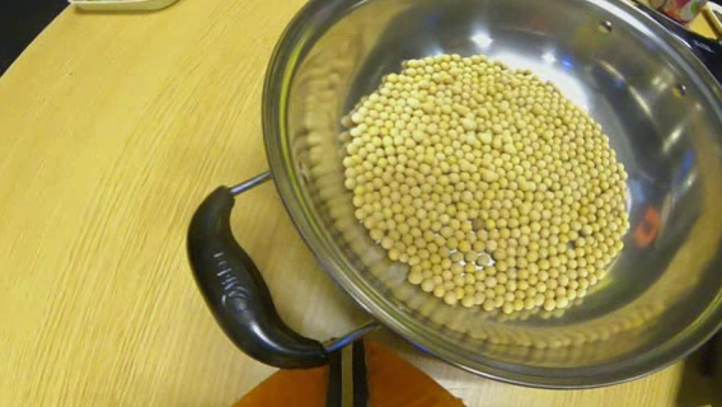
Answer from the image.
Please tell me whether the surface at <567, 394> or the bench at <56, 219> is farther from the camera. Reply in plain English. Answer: For the surface at <567, 394> versus the bench at <56, 219>, the deeper object is the bench at <56, 219>.
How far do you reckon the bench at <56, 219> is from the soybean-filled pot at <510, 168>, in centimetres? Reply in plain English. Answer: A straight line from the bench at <56, 219> to the soybean-filled pot at <510, 168> would be 26.0 centimetres long.
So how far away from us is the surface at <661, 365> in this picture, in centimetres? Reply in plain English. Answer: The estimated depth of the surface at <661, 365> from the camera is 11.0 centimetres.
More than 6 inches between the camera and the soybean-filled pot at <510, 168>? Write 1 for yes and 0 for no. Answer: 1
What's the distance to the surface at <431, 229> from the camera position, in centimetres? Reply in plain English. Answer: In this image, the depth of the surface at <431, 229> is roughly 19.6 centimetres.
